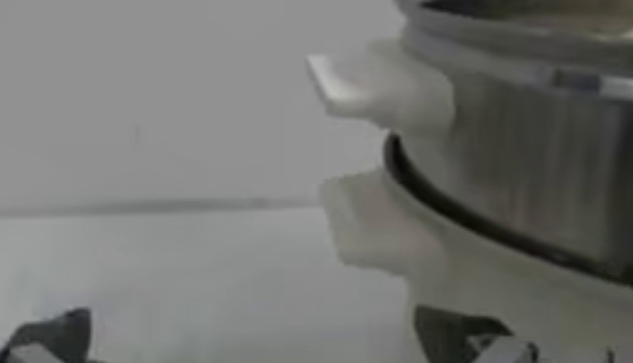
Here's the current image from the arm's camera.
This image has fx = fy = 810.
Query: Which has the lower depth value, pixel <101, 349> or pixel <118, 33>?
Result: pixel <101, 349>
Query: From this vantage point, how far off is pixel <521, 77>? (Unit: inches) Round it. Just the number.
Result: 10
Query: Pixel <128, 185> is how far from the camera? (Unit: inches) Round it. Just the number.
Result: 27
